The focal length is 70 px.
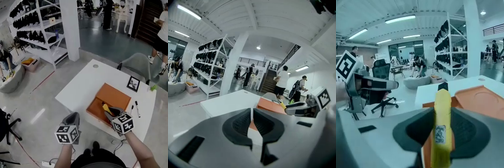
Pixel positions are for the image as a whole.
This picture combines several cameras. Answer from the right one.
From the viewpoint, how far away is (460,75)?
2.10 meters

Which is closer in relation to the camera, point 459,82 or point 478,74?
point 459,82

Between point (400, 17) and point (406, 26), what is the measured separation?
1.84 m

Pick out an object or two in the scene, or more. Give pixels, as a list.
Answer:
- utility knife (441,140)

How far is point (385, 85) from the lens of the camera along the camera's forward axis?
0.667 feet

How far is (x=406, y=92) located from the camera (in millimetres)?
2340

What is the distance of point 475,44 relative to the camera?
1010 mm

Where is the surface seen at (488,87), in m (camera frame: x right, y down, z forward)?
(0.417, 0.041, 0.288)

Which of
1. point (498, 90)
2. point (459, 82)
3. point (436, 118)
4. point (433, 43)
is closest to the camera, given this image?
point (436, 118)

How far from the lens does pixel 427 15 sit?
205.2 cm

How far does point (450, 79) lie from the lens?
208.3 centimetres

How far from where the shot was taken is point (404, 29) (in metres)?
3.82

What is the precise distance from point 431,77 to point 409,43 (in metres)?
4.14

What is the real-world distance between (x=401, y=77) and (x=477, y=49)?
3832 mm

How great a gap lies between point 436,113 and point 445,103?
0.074 feet

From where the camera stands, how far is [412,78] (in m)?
2.27

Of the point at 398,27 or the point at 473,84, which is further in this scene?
the point at 398,27

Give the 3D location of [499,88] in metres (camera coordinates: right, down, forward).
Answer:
(0.478, 0.049, 0.240)
